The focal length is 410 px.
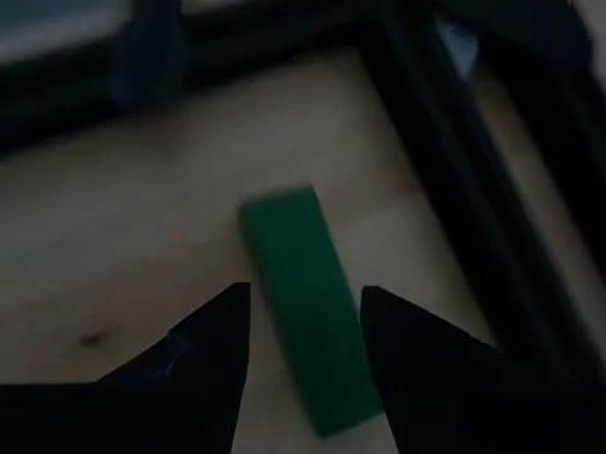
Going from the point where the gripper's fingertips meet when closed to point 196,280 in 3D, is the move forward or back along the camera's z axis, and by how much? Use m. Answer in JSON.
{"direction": "forward", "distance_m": 0.025}

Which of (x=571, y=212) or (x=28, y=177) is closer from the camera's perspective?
(x=28, y=177)

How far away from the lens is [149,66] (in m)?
0.117

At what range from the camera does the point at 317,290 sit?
0.431 feet

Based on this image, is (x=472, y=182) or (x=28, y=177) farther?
(x=472, y=182)

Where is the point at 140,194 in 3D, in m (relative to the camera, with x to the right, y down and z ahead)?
(-0.055, -0.011, 0.135)

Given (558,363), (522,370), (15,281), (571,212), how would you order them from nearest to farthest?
(522,370), (15,281), (558,363), (571,212)

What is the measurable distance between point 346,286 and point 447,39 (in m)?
0.099

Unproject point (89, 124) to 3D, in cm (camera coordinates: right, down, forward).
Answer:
(-7.1, -3.4, 13.1)

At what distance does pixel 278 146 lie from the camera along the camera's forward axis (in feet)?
0.491

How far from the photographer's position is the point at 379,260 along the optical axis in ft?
0.493

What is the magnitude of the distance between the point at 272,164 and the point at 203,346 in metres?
0.090

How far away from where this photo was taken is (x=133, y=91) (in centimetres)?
11.5

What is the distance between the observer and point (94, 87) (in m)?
0.124

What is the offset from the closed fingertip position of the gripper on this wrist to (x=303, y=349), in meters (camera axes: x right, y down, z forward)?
(-0.002, 0.019, 0.018)

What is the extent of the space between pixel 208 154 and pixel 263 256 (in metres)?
0.042

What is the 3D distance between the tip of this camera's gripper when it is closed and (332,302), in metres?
0.024

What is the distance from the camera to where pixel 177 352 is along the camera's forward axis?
66 mm

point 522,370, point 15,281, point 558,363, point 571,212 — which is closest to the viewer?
point 522,370

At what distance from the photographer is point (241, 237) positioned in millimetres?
140

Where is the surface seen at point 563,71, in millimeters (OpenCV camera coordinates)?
(99, -59, 164)

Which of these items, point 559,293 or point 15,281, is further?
point 559,293

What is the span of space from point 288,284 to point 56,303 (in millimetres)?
74

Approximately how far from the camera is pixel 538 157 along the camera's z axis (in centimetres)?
16.6

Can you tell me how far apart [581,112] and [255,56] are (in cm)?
12.4

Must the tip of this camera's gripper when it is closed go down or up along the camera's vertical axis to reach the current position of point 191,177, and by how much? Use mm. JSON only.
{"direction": "up", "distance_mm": 37}

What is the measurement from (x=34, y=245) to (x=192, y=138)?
2.46 inches
